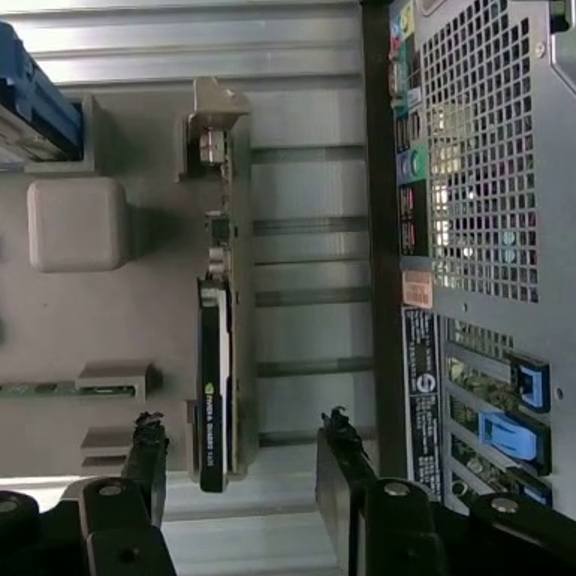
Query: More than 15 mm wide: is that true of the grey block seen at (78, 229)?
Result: Yes.
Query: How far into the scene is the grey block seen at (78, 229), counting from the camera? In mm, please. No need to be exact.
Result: 180
